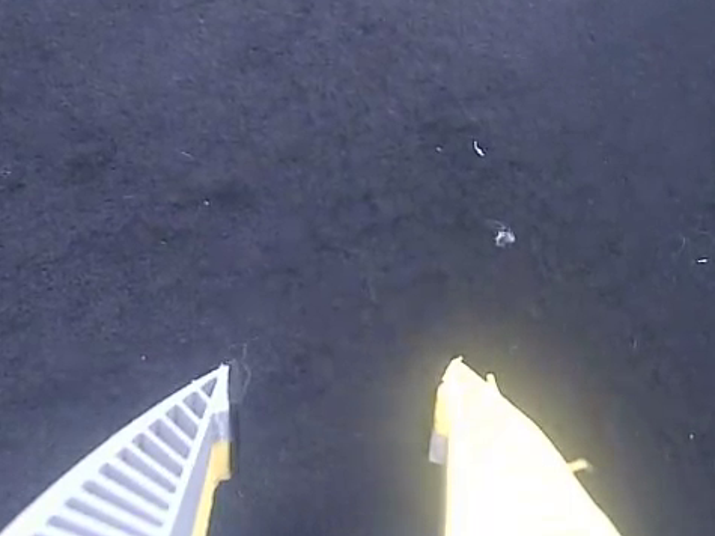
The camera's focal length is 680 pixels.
The camera is separated from pixel column 12, row 488 by 177 mm.
The camera is separated from pixel column 38, row 402 by 187 mm.
The camera is separated from pixel column 118, row 366 by 199 mm.
The camera is separated from pixel column 324, row 435 by 216 mm.
The camera is separated from pixel column 590, row 459 by 254 mm.
The camera is separated from pixel column 476, row 178 by 279 mm.
Relative to the camera, pixel column 365, row 33 sits at a depth of 282 mm.
